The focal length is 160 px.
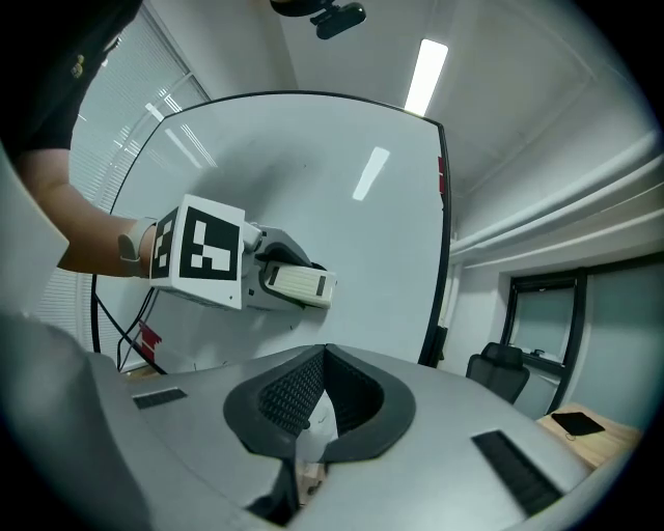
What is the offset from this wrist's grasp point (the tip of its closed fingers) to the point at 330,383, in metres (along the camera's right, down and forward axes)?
(0.007, 0.027, -0.016)

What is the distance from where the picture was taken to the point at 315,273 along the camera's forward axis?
8.86 inches

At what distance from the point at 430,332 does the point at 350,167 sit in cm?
36.7

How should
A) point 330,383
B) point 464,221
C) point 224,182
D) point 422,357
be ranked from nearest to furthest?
1. point 330,383
2. point 422,357
3. point 224,182
4. point 464,221

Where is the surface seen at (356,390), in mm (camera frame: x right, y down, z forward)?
(14, 68, 70)

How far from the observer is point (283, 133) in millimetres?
311

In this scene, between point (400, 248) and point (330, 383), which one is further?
point (400, 248)

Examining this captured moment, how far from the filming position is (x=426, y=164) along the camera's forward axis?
304 mm

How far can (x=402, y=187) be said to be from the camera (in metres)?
0.294

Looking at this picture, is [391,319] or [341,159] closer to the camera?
[391,319]

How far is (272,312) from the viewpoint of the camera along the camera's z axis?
260mm

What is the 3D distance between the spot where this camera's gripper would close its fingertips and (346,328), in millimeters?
165

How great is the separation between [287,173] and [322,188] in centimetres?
8.3

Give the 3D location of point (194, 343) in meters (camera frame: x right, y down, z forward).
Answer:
(-0.290, 0.169, 0.248)

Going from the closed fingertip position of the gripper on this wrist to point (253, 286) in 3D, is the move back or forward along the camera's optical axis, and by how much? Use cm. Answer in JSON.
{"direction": "forward", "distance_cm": 6.0}

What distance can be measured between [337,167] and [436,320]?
0.366m

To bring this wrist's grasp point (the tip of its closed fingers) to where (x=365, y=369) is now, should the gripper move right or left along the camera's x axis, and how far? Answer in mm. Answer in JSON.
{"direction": "right", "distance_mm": 25}

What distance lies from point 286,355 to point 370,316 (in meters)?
0.202

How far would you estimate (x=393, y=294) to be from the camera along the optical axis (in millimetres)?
265

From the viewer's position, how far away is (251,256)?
0.156 metres

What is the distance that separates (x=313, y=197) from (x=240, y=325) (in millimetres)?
279

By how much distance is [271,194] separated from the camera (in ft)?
0.945

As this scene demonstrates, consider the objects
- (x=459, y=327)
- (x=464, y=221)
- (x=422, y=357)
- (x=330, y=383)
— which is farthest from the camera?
(x=464, y=221)

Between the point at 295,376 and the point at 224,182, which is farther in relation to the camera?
the point at 224,182

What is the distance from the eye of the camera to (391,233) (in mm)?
280

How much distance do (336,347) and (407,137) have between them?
48.3cm

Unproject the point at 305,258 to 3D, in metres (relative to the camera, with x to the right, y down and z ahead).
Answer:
(-0.039, -0.009, 0.236)
